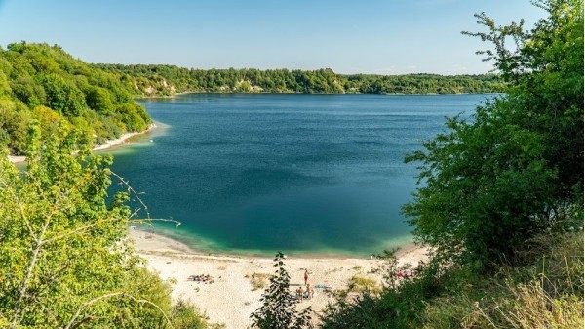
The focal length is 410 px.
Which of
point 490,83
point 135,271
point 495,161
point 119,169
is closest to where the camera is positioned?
point 135,271

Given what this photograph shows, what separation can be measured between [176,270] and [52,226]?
17395 millimetres

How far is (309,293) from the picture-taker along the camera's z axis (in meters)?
19.9

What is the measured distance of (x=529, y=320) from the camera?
16.0ft

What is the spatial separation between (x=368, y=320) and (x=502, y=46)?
28.9 ft

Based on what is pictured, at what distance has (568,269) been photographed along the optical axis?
5727 millimetres

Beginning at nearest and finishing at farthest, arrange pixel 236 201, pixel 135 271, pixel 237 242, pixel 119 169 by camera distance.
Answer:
pixel 135 271
pixel 237 242
pixel 236 201
pixel 119 169

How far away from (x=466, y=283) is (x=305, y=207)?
26019 mm

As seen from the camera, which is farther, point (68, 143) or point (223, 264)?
point (223, 264)

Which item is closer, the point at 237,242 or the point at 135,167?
the point at 237,242

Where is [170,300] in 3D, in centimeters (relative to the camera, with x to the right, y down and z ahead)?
(-476, 527, 1589)

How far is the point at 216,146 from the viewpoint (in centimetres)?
6006

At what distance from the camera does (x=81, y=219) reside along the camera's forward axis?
24.5 feet

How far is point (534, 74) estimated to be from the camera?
10.8 metres

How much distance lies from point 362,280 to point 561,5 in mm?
14614

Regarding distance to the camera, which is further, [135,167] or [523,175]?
[135,167]

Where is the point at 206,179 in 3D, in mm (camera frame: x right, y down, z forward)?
(-8838, 1498, 41875)

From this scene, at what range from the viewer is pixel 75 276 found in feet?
19.2

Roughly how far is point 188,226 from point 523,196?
25427 mm

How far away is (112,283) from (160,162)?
4305 centimetres

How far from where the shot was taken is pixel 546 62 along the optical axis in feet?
35.7

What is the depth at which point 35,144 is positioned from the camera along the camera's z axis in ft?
25.2

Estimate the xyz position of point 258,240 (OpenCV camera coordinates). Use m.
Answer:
(-2.29, 5.18, 27.86)
